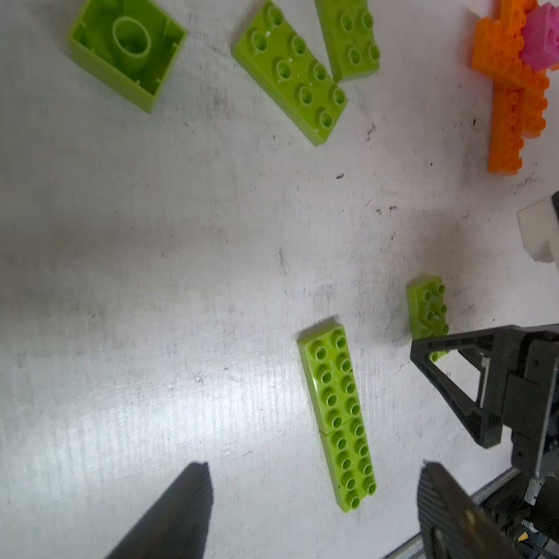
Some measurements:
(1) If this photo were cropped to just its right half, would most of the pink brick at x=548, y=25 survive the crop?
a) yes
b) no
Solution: a
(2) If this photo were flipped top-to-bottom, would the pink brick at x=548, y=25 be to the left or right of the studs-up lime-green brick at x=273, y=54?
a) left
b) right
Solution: b
